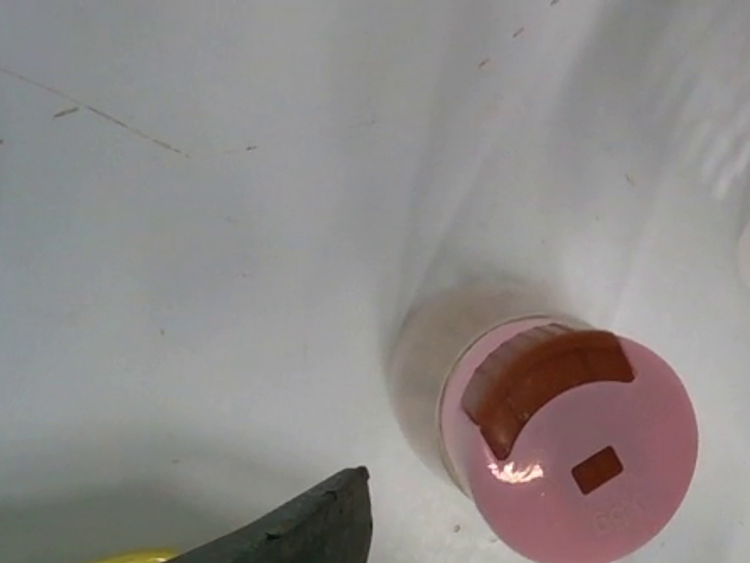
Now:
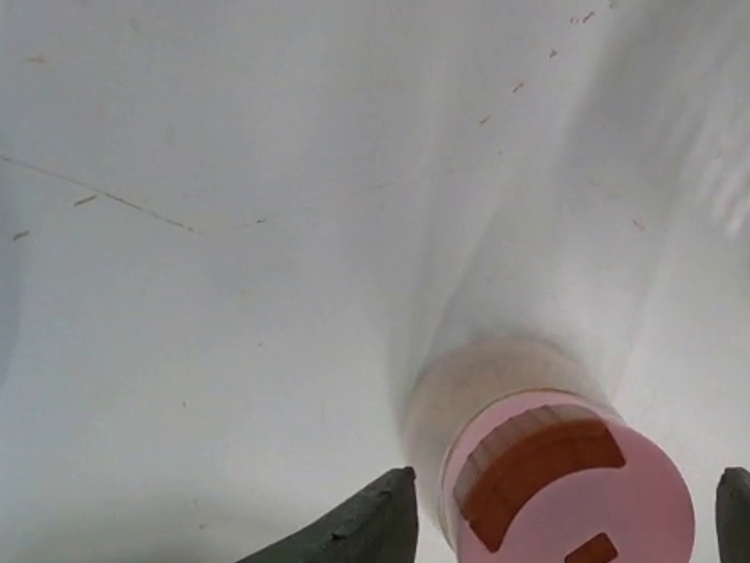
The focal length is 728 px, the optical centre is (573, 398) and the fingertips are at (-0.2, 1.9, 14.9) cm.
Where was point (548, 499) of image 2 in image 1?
[557, 411]
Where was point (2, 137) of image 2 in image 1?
out of view
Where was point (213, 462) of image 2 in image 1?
[189, 395]
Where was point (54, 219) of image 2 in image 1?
[31, 131]
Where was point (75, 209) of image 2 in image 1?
[54, 121]
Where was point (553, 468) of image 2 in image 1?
[563, 379]
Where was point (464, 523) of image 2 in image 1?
[474, 430]
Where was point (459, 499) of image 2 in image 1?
[468, 409]
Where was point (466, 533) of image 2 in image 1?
[475, 442]
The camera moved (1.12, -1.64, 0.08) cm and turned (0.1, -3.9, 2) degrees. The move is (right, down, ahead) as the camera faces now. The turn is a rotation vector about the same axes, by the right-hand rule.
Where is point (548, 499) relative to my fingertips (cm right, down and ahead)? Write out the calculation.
Same point in image 1: (557, 411)
Lens distortion: small
Corrected for the turn = (557, 411) rotated by (-0.1, 3.9, -2) degrees = (607, 412)
Shift in y = 412 − 499 = -87 px
Pixels from centre = 412 − 398 = 14 px
Depth = (focal length × move down − pixels from centre × move ahead) ÷ shift = (728 × (-1.64) − 14 × 0.08) ÷ (-87) = (-1193.92 − 1.12) ÷ (-87) = -1195.04 ÷ (-87) = 13.7 cm
Right of the camera = (x − centre x) × depth ÷ focal length = (548 − 573) × 13.7 ÷ 728 = -0.5 cm
Down from the camera = (y − centre y) × depth ÷ focal length = (499 − 398) × 13.7 ÷ 728 = 1.9 cm
From the fingertips = (right, down, depth) − fingertips = (-0.5, 1.9, 13.7) − (-0.2, 1.9, 14.9) = (-0.3, 0.0, -1.2) cm
Would closing now pinch that exact spot? yes
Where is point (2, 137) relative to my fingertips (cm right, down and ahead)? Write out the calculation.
Same point in image 1: out of view, so can't triangulate
Estimated depth ≈ 19.5 cm
Right of the camera ≈ -15.5 cm
Down from the camera ≈ -7.1 cm
From the fingertips = (right, down, depth) − fingertips = (-15.5, -7.1, 19.5) − (-0.2, 1.9, 14.9) = (-15.3, -9.0, 4.6) cm
Would closing now pinch that exact spot? no
